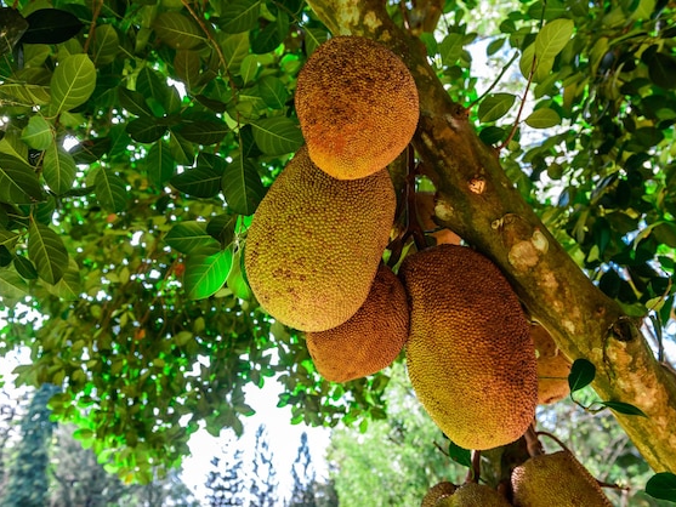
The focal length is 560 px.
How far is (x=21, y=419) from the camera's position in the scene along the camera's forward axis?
18.1 feet

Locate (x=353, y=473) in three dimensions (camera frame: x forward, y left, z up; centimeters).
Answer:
(695, -20, -274)

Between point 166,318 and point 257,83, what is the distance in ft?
4.28

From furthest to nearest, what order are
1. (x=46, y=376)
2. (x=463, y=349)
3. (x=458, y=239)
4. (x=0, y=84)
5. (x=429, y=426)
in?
(x=429, y=426) > (x=46, y=376) > (x=458, y=239) > (x=463, y=349) > (x=0, y=84)

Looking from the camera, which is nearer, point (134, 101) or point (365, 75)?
point (365, 75)

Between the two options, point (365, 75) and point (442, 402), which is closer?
point (365, 75)

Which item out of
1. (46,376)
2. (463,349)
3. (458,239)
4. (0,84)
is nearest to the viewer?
(0,84)

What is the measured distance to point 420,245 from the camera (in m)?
1.07

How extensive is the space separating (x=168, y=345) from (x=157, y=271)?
403 millimetres

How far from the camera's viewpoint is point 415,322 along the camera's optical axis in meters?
0.93

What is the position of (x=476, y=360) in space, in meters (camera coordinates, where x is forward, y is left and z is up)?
(0.85, -0.21, -0.16)

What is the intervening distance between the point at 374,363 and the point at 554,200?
3012mm

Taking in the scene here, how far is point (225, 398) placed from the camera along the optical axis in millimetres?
2025

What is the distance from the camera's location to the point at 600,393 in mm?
873

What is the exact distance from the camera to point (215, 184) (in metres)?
0.90

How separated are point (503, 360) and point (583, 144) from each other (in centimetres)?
103

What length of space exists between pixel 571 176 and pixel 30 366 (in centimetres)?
190

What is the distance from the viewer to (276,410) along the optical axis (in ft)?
7.74

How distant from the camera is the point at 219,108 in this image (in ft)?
2.73

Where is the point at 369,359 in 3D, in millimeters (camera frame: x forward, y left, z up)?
(922, -52, -175)

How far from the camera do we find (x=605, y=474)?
21.7 feet

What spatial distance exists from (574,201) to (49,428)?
599 centimetres

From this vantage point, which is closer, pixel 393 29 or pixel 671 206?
pixel 393 29
